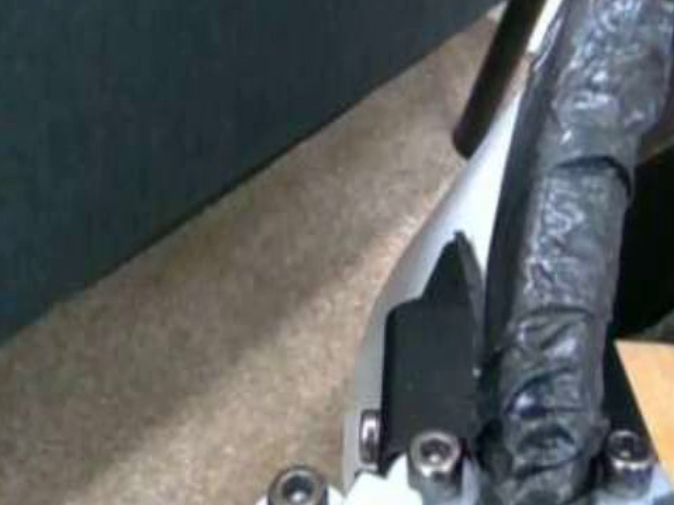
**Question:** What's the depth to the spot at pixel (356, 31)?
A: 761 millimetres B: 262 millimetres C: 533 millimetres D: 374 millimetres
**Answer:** B

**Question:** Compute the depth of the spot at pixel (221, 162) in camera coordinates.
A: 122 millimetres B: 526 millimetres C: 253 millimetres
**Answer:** C

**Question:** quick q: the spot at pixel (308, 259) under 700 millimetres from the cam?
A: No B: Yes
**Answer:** B

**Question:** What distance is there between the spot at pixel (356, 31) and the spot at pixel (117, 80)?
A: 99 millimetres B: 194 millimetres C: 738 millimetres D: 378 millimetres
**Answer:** A

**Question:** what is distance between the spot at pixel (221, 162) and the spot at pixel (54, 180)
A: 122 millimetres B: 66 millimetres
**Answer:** B

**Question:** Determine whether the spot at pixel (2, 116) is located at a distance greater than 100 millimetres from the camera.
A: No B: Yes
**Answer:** B

